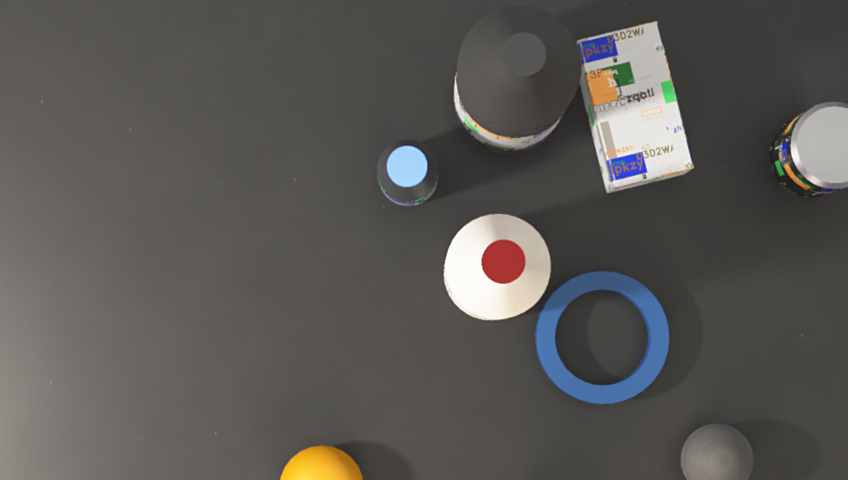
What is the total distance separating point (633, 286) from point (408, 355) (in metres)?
0.188

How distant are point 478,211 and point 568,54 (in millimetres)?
275

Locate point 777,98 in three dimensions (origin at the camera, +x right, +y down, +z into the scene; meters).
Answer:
(0.284, -0.114, 1.949)

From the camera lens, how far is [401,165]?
1810mm

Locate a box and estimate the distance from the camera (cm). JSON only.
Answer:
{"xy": [632, 107], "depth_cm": 187.0}

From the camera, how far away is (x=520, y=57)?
1638 mm

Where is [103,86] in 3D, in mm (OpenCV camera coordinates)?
(-258, -123, 1949)

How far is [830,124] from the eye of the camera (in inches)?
71.87

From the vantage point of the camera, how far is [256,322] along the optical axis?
6.371 feet

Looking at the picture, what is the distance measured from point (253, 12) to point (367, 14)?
9.2 centimetres

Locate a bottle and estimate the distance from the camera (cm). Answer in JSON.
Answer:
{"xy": [497, 267], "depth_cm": 164.2}

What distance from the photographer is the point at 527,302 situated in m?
1.746

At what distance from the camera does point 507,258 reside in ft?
5.389

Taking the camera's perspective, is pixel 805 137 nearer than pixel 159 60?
Yes

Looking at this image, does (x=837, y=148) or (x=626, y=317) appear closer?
(x=837, y=148)

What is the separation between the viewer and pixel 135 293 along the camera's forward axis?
194.3 cm

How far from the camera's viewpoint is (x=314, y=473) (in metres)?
1.878

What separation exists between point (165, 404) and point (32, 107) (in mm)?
262
